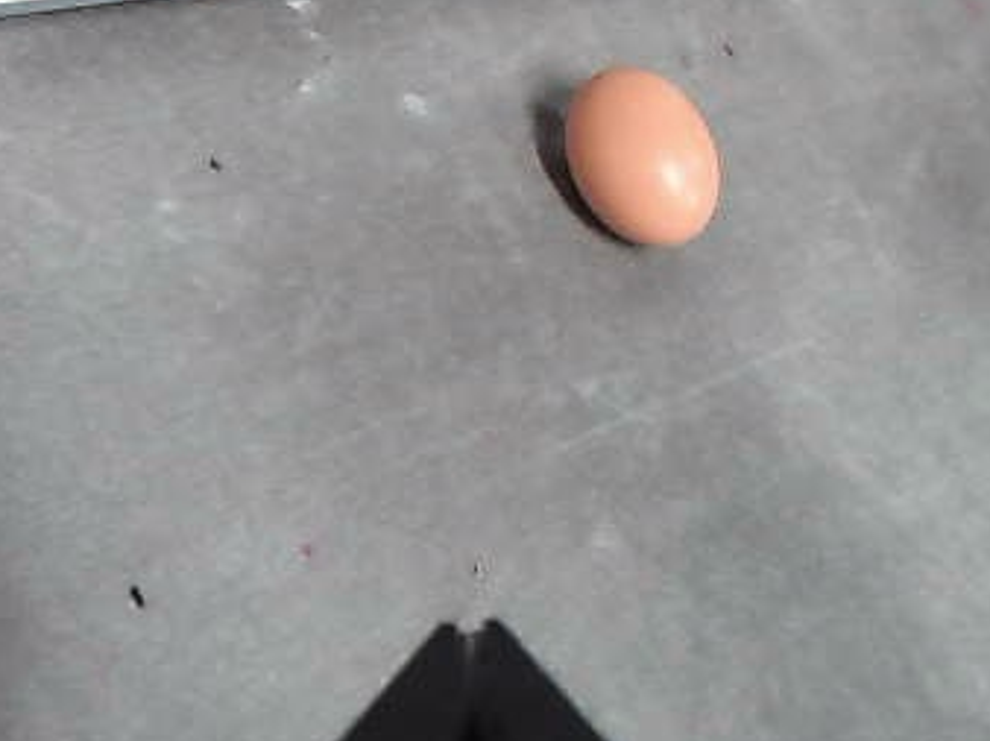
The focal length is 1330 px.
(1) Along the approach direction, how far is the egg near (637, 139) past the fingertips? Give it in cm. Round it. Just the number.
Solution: 29
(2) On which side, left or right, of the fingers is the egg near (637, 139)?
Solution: right
